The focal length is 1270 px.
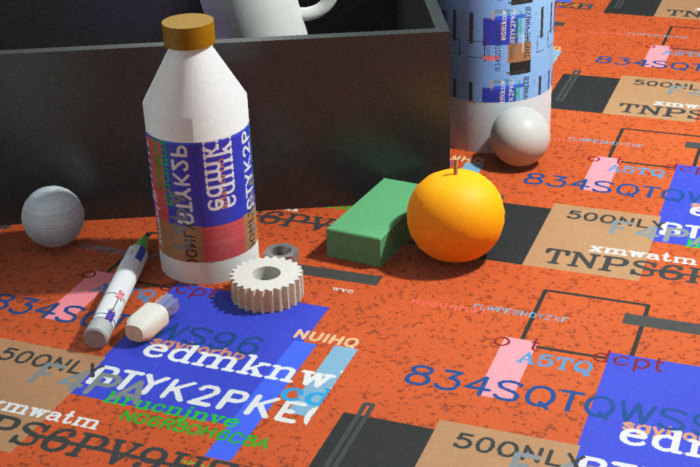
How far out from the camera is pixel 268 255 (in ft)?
2.572

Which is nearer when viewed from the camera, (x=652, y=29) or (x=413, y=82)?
(x=413, y=82)

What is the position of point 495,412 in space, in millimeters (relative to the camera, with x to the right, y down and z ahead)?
(74, 91, 643)

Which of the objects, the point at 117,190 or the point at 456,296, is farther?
the point at 117,190

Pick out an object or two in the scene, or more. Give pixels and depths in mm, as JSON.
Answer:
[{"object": "bottle", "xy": [200, 157], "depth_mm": 736}, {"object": "box", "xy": [372, 225], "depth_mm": 793}]

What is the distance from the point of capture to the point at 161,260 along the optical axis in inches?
31.06

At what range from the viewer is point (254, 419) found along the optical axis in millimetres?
645

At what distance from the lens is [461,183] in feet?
2.503

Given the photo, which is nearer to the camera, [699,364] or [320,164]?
[699,364]

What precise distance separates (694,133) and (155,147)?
43.4cm

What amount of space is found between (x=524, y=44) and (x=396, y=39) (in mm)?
130

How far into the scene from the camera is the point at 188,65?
2.385 ft

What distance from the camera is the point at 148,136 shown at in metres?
0.749

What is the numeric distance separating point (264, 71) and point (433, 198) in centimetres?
14.7

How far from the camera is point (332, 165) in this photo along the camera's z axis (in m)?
0.853

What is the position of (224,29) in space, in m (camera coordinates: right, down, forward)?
(-0.091, -0.147, 0.916)

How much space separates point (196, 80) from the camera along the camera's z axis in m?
0.727

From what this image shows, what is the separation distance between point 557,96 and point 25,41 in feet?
1.507
